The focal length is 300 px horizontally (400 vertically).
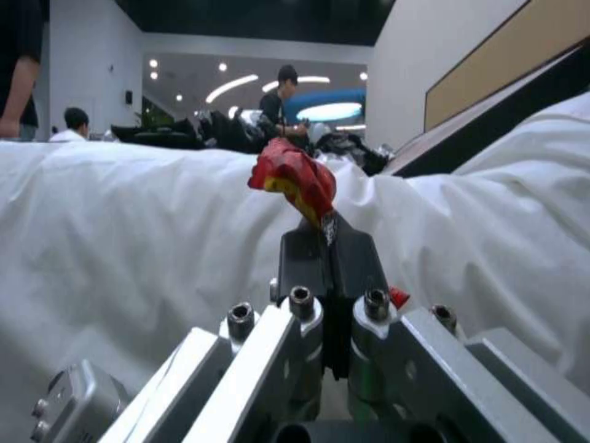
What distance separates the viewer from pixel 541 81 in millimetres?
228
